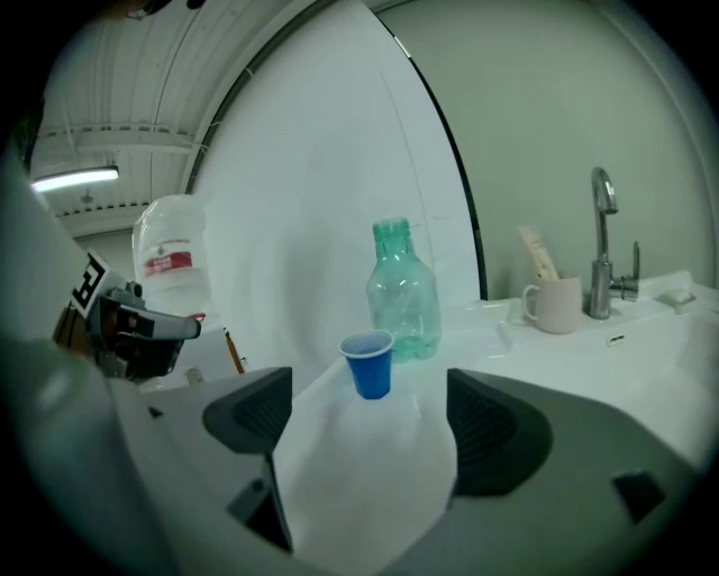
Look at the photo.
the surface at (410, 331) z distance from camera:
0.270 m
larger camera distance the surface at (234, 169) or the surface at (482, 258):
the surface at (234, 169)
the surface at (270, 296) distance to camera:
0.756 m
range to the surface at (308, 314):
0.621 m
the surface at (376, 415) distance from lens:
0.162 m
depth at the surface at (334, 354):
0.588 m
